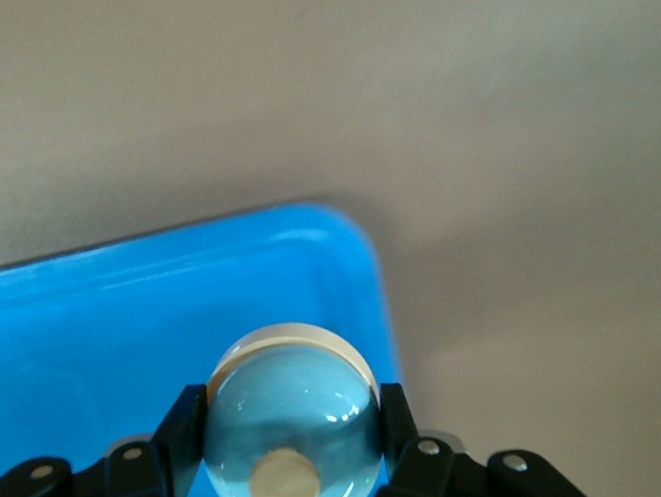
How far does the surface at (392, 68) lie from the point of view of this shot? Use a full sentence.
The surface at (392, 68) is at a depth of 22.1 centimetres.
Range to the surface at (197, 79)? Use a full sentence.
The scene depth at the surface at (197, 79) is 21.7 centimetres.
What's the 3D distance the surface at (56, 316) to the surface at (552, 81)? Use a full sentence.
The surface at (56, 316) and the surface at (552, 81) sit about 28.4 centimetres from each other.
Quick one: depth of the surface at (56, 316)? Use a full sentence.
The distance between the camera and the surface at (56, 316) comes out to 23.9 centimetres.
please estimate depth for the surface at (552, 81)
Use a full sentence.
The surface at (552, 81) has a depth from the camera of 22.6 centimetres.
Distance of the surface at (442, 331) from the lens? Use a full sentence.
The surface at (442, 331) sits 25.4 centimetres from the camera.
